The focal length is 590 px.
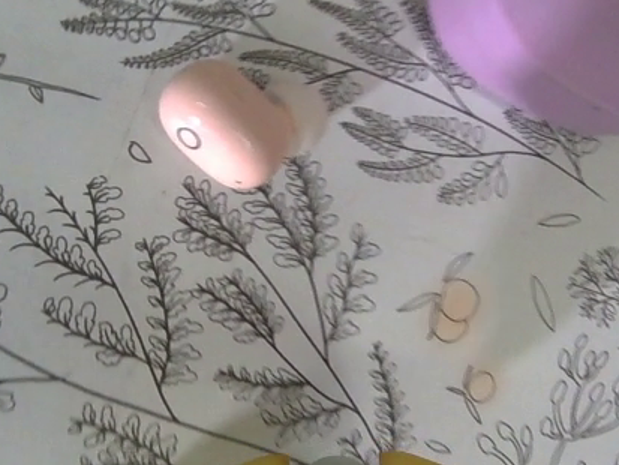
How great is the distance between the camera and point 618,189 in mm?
132

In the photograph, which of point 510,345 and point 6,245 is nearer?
point 6,245

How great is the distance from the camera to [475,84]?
0.12m

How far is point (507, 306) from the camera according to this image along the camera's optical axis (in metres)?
0.12

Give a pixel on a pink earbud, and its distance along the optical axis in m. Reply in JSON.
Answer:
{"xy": [225, 126], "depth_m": 0.088}

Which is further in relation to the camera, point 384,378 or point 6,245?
point 384,378

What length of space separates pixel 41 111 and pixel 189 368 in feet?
0.16

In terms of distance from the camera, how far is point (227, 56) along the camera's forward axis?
10.2 cm

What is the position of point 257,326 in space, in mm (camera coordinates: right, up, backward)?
(-10, -17, -107)

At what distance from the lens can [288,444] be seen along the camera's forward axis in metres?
0.11

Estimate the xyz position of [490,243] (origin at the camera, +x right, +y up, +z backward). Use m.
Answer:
(0.038, -0.002, -0.122)

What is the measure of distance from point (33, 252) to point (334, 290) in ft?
0.17

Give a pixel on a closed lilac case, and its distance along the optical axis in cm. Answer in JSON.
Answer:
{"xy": [588, 6], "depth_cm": 9.3}

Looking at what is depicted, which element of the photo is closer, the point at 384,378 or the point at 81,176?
the point at 81,176

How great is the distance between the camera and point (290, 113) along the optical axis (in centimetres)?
9.6

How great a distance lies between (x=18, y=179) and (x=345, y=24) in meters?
0.06

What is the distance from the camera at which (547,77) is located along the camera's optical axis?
95 millimetres

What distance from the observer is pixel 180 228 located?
0.333 feet

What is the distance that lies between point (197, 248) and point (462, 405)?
0.215ft
